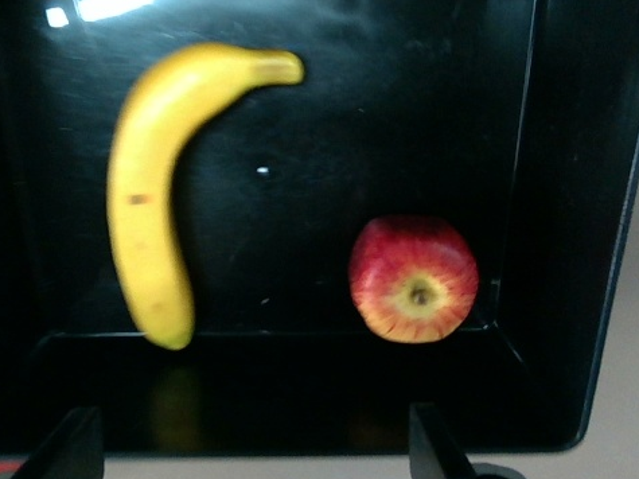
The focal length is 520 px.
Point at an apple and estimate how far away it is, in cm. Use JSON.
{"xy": [412, 271], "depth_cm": 26.7}
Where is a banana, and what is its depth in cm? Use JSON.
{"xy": [199, 80], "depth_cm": 26.2}
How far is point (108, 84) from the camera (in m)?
0.30
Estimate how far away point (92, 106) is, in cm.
30.1
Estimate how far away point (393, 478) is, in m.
0.40
